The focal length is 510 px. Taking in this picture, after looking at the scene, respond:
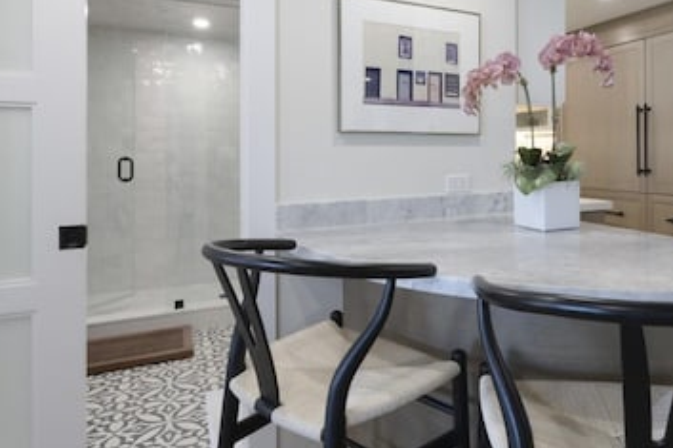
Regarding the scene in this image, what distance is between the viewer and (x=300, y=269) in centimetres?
102

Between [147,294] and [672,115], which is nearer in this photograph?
[672,115]

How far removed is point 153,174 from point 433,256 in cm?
368

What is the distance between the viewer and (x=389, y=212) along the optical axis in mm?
2116

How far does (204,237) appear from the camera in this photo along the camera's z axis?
4598 millimetres

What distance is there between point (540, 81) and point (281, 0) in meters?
1.46

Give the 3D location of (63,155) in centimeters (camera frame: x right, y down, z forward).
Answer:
(-85, -24, 179)

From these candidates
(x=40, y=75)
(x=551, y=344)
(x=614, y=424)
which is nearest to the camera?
(x=614, y=424)

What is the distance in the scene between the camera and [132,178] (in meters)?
4.42

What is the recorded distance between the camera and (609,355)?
3.80 ft

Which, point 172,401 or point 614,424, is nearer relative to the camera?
point 614,424

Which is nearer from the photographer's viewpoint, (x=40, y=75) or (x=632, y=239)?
(x=632, y=239)

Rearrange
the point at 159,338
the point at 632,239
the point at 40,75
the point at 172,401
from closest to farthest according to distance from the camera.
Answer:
the point at 632,239, the point at 40,75, the point at 172,401, the point at 159,338

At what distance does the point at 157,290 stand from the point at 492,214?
10.2ft

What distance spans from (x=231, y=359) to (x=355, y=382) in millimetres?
370

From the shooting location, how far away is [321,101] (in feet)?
6.57

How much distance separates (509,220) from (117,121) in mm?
3425

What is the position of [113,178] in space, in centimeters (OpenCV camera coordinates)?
(-170, -40, 438)

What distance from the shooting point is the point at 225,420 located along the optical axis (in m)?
1.39

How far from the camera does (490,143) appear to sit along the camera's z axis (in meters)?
2.29

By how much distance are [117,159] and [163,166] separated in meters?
0.33

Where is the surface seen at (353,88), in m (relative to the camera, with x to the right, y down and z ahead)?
(0.08, -0.55, 2.01)

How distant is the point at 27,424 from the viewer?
187 centimetres
